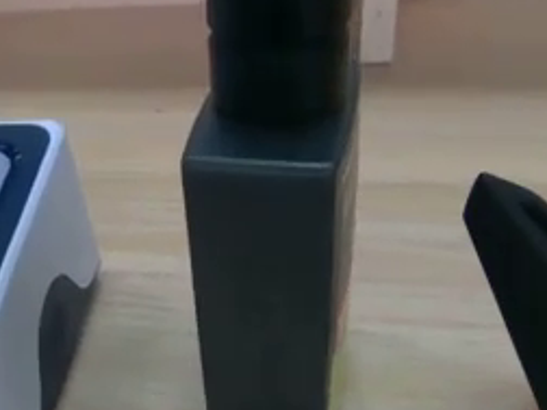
the dark squarish bottle depth: 16 cm
